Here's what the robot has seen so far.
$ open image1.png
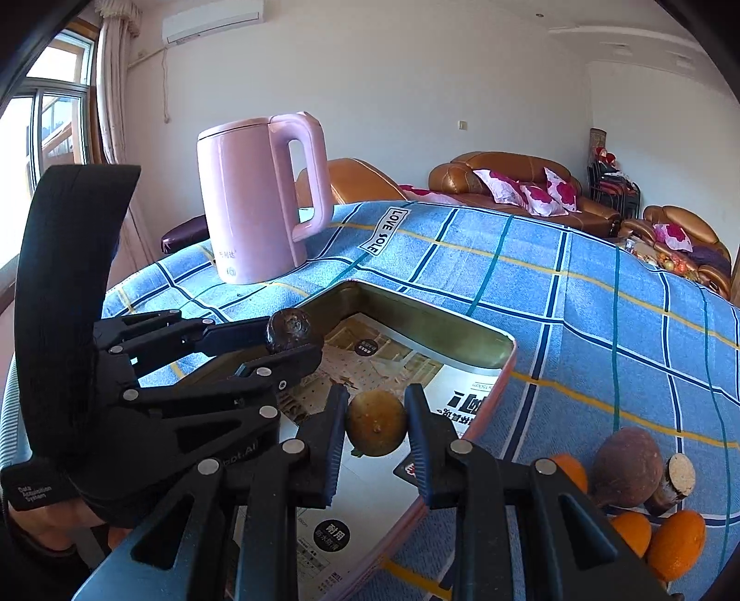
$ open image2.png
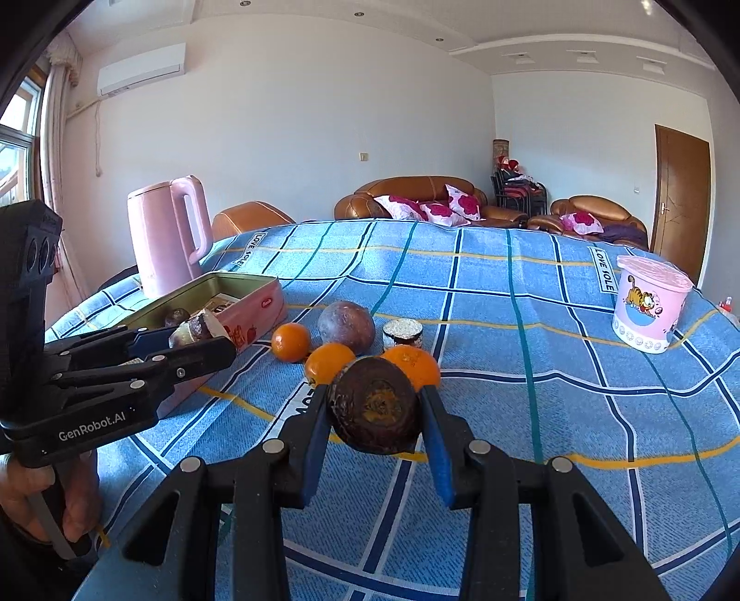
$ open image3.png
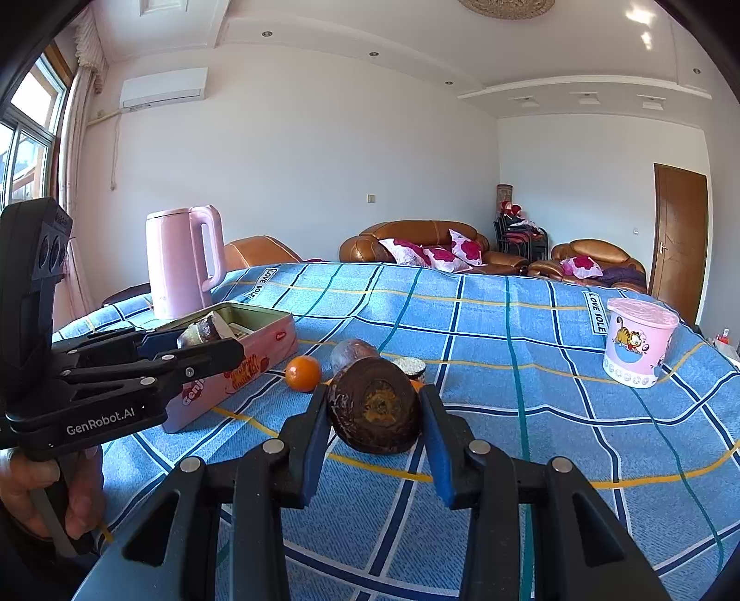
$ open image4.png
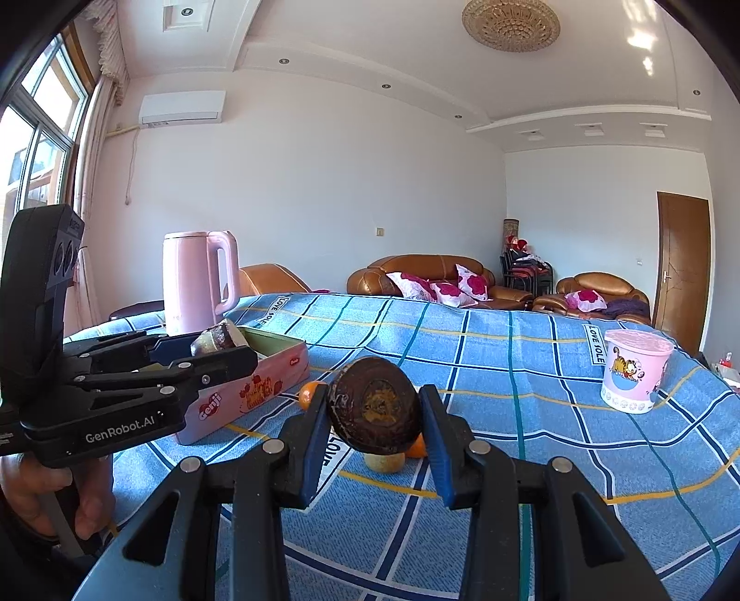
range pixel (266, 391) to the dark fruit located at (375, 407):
23 centimeters
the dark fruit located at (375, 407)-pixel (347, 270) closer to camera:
The dark fruit located at (375, 407)
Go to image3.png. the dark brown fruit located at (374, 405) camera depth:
10 centimeters
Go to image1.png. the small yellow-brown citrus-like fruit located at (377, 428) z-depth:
10 centimeters
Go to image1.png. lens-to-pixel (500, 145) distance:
231 centimeters
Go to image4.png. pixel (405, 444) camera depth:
10 centimeters
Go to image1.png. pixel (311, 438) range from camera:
8 centimeters
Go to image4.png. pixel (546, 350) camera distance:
38 centimeters
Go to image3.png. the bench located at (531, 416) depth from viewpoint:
20 centimeters
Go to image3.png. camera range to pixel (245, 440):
19 centimeters
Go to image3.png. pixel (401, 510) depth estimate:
14 centimeters
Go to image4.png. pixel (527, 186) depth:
371 centimeters
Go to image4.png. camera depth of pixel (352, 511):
15 centimeters
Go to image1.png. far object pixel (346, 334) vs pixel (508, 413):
Pixel (346, 334)
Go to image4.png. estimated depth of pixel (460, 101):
266 centimeters
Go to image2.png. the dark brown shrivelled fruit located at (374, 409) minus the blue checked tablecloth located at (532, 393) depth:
-8 centimeters
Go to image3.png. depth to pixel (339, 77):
216 centimeters
